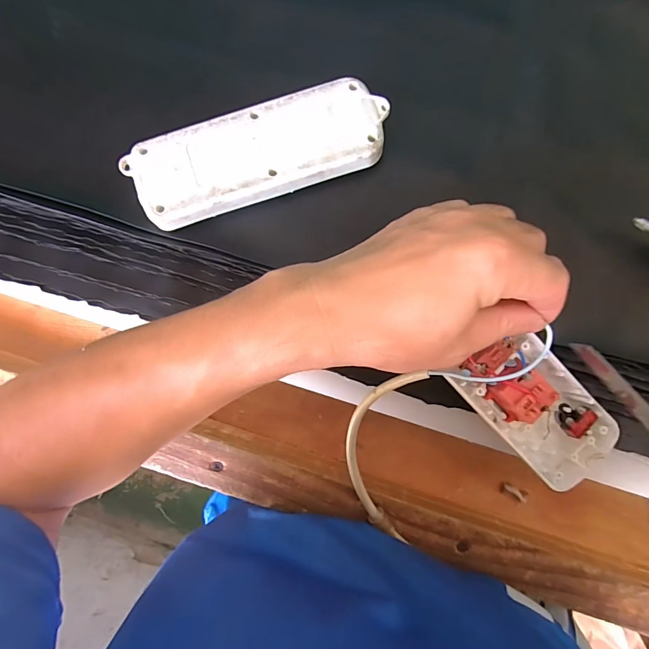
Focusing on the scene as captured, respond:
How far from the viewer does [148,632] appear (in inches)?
7.10

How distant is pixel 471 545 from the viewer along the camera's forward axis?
0.288m

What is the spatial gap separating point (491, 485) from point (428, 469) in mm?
54

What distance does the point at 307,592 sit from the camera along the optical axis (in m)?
0.201

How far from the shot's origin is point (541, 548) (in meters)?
0.290

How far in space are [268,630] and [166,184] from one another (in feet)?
0.804

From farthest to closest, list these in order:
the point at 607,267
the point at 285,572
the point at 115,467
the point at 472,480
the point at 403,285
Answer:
1. the point at 472,480
2. the point at 607,267
3. the point at 285,572
4. the point at 115,467
5. the point at 403,285

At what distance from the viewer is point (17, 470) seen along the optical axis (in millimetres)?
169

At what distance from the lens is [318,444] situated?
1.084ft

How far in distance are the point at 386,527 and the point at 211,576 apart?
12.1cm

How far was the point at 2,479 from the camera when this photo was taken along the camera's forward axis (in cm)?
16.7

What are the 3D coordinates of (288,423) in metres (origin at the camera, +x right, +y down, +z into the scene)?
(-0.031, 0.085, 0.334)

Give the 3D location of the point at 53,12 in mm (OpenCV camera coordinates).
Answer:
(-193, -222, 277)

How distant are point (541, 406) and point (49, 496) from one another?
269 mm

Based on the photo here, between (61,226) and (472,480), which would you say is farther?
(472,480)

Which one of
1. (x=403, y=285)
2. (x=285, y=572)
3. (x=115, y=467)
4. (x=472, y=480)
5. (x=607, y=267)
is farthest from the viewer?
(x=472, y=480)

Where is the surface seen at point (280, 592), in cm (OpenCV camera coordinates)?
(-2.3, 13.9, 20.3)

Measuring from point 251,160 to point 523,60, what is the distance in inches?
7.78

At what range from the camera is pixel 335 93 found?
0.245 metres

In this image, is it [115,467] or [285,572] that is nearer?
[115,467]

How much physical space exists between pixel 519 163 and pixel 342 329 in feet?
0.620

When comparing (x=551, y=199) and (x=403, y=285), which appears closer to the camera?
(x=403, y=285)

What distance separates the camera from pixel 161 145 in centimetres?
24.5
